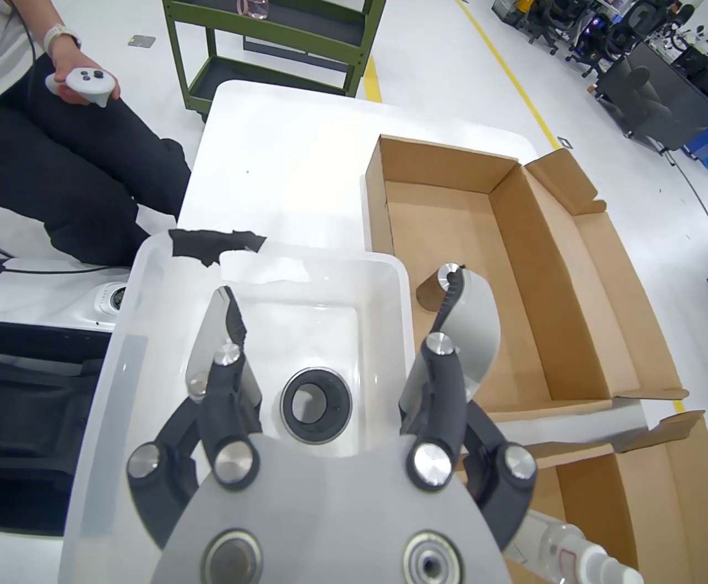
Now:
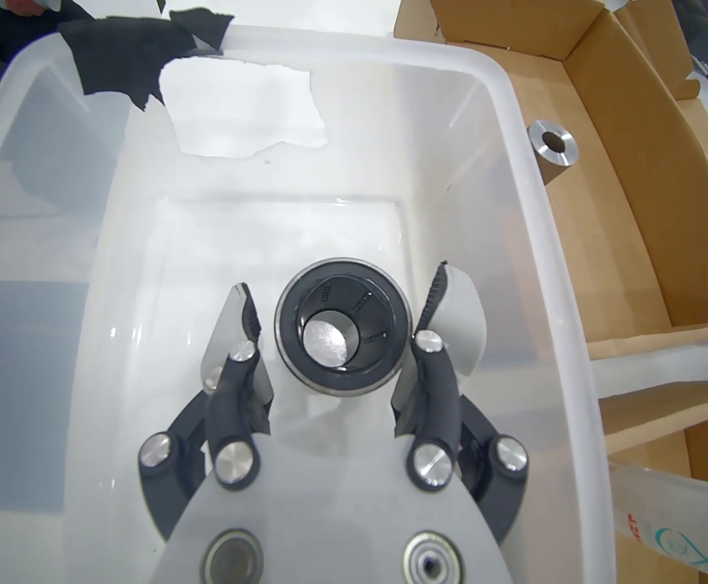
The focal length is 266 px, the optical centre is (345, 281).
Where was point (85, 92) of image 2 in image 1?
[173, 255]
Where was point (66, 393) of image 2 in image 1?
[128, 433]
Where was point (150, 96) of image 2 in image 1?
[214, 262]
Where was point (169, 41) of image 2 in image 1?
[231, 244]
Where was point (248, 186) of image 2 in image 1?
[259, 294]
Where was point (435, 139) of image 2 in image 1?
[375, 283]
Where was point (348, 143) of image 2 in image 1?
[324, 281]
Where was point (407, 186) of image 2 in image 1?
[363, 298]
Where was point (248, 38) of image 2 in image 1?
[273, 247]
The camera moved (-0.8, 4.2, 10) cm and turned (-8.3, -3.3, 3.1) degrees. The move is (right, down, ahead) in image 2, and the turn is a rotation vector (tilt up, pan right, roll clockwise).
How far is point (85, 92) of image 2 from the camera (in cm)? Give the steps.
In image 1: (173, 255)
Lens distortion: too large to triangulate
Estimated depth ≈ 10.6 cm
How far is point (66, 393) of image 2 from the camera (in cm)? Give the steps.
In image 1: (128, 433)
Lens distortion: too large to triangulate
Estimated depth ≈ 13.2 cm
